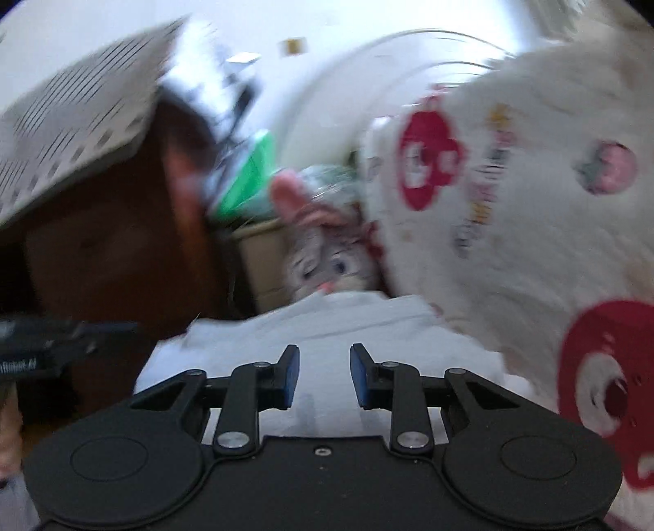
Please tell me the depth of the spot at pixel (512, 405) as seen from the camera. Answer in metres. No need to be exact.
The spot at pixel (512, 405) sits about 0.07 metres away.
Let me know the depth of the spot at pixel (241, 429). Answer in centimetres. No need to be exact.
It's 6 centimetres away.
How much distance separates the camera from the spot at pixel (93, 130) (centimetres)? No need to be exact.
I'd estimate 28 centimetres.
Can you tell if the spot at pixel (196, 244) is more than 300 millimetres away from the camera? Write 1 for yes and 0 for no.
1
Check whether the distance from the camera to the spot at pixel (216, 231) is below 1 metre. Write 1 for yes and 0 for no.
1
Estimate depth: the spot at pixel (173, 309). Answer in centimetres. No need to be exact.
I'd estimate 47 centimetres.
